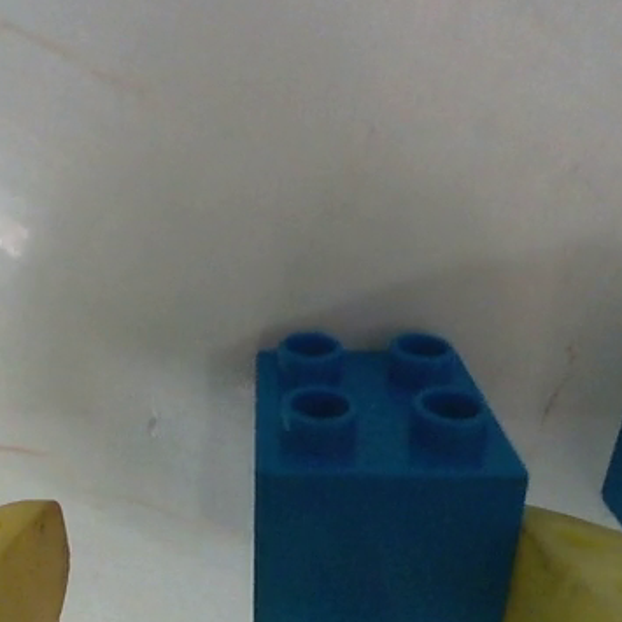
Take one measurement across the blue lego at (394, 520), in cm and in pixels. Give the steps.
True size ≈ 3.1 cm
Edge pixels: (254, 519), (519, 522)
Size in the image = √((519 - 254)² + (522 - 519)²) = 265 px
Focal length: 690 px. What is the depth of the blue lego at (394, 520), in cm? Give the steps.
Depth = focal length · true size / size in the image = 690 · 3.1 / 265 = 8.1 cm
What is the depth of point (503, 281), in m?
0.103
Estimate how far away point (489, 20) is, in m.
0.090
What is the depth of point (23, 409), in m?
0.110
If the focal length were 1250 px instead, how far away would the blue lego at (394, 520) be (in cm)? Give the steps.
Depth = focal length · true size / size in the image = 1250 · 3.1 / 265 = 14.6 cm
